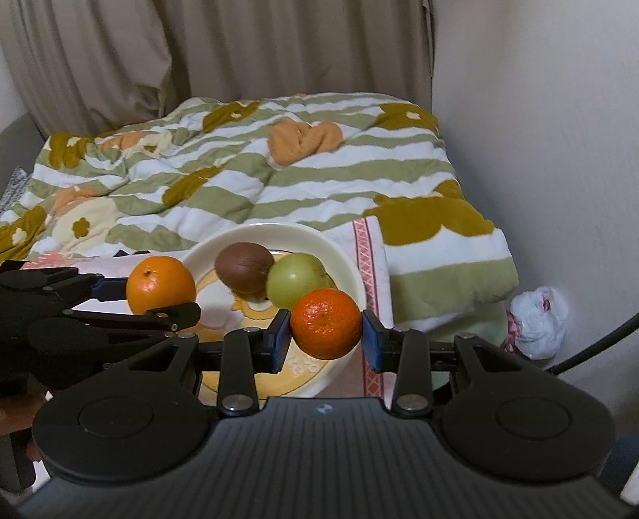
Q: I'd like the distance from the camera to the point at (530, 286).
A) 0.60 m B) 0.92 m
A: A
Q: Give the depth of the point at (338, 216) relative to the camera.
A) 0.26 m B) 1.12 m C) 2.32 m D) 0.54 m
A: D
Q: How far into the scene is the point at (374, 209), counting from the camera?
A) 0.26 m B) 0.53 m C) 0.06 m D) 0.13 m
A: B
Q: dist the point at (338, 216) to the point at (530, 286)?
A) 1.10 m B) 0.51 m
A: B
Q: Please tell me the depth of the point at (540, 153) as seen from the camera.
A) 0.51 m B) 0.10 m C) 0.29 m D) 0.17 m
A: A
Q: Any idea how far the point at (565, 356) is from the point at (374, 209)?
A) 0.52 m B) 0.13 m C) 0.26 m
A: A
